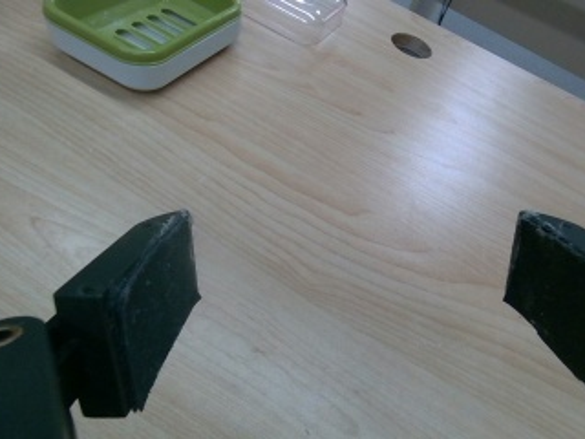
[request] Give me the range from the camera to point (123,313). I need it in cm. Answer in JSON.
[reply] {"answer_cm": 6.7}
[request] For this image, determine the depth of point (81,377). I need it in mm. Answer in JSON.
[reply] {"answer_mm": 69}
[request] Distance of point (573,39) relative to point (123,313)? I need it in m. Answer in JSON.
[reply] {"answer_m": 1.870}
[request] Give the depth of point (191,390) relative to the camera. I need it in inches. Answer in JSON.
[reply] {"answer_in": 7.4}
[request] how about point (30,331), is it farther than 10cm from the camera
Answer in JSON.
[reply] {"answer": false}
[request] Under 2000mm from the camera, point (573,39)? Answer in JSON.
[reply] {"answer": true}
